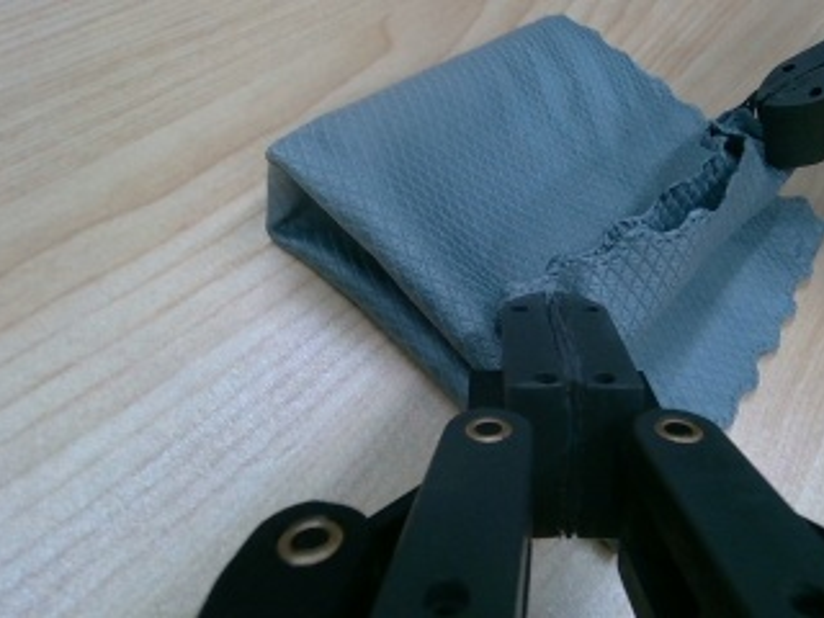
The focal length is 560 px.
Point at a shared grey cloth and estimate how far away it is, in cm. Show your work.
Location: (524, 173)
Edge pixels: (333, 113), (774, 348)
Size in pixels = sqrt((774 - 333)**2 + (348 - 113)**2) = 500 px
Actual size ~ 11.5 cm
Distance from the camera = focal length * actual size / size in pixels = 560 * 11.5 / 500 = 12.9 cm
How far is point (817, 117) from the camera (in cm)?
13.7
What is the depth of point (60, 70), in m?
0.148
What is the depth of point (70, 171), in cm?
13.2
